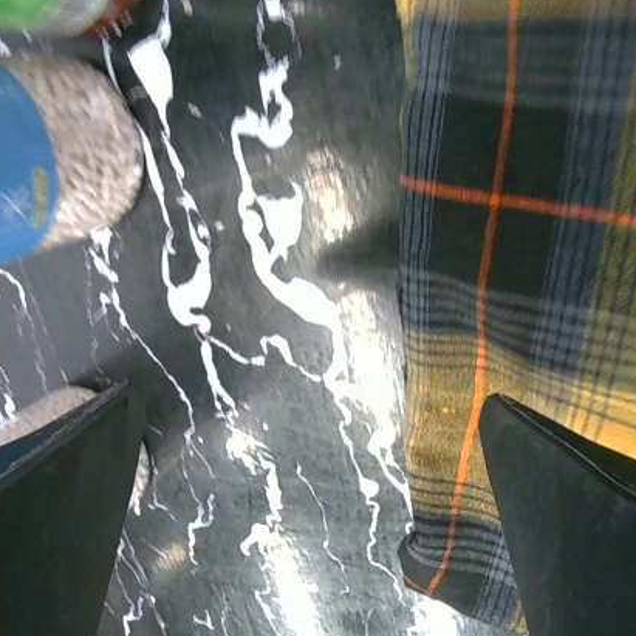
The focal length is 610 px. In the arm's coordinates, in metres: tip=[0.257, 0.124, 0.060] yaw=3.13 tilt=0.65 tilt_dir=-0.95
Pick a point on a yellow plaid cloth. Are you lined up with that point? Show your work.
Yellow plaid cloth: pixel (601, 262)
Going straight down, the gripper lands at: (373, 339)
Offset right in the picture ~ 0.062 m
Offset up in the picture ~ 0.038 m
Picture right, in the arm's axes = (cos(yaw), sin(yaw)) = (cos(3.13), sin(3.13)) = (-1.000, 0.012)
Picture up, in the arm's axes = (-sin(yaw), cos(yaw)) = (-0.012, -1.000)
Move = offset right * picture right + offset up * picture up = 0.062 * (-1.000, 0.012) + 0.038 * (-0.012, -1.000) = (-0.062, -0.037) m
New position = tip + move = (0.257, 0.124) + (-0.062, -0.037) = (0.195, 0.087) m
Length of the move = sqrt((-0.062)**2 + (-0.037)**2) = 0.072 m
Lined up (within 0.02 m)? 0.072 >= 0.02, so no
